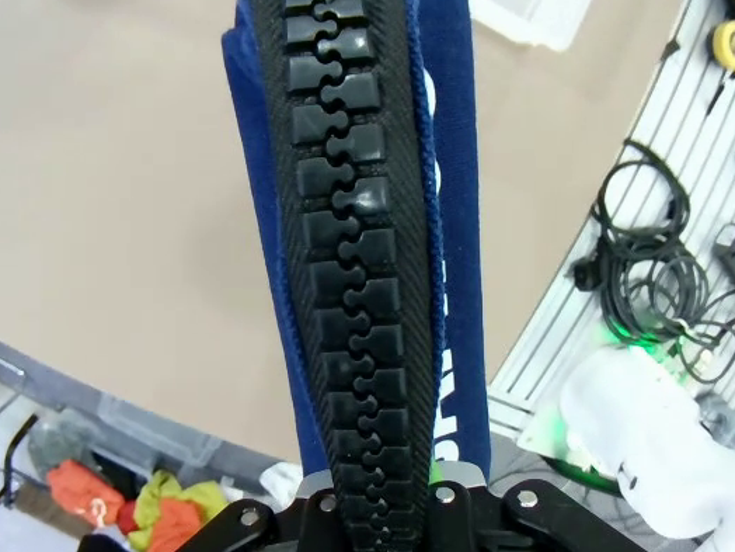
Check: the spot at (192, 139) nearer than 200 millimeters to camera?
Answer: no
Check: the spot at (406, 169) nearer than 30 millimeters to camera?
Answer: no
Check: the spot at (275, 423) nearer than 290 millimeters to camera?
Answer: no
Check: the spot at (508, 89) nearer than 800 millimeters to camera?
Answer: yes
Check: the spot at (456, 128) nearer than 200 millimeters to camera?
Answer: yes
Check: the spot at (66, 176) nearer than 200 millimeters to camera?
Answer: no
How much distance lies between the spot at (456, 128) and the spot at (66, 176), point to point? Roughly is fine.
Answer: Approximately 356 millimeters.
